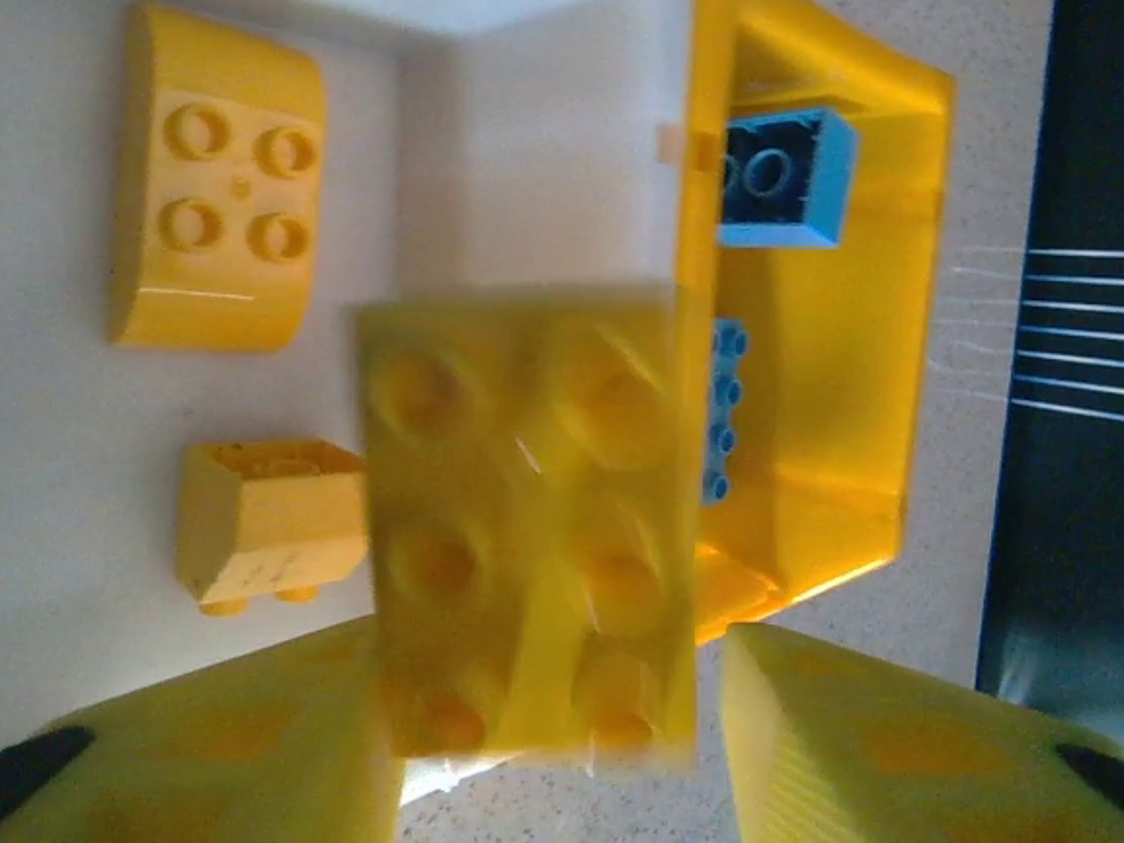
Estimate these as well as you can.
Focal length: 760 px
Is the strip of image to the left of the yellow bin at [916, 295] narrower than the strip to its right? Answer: no
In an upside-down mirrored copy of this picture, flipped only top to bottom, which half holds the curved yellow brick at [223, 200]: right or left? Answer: left
